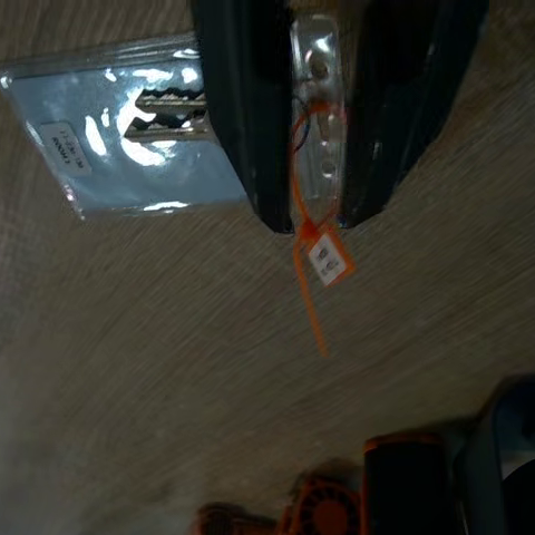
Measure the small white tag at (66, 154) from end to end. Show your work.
True span ≈ 2.0 cm
Endpoints: (51, 123), (77, 175)
Span in the image = √((77 − 51)² + (175 − 123)²) = 58 px
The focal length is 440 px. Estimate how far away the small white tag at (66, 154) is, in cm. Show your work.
Depth = focal length × true span / span in the image = 440 × 2.0 / 58 = 15.2 cm
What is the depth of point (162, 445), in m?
0.34
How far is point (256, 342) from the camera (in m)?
0.24
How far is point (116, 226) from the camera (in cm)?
18.5
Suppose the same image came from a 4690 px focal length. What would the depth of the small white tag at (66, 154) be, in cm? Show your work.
Depth = focal length × true span / span in the image = 4690 × 2.0 / 58 = 161.7 cm
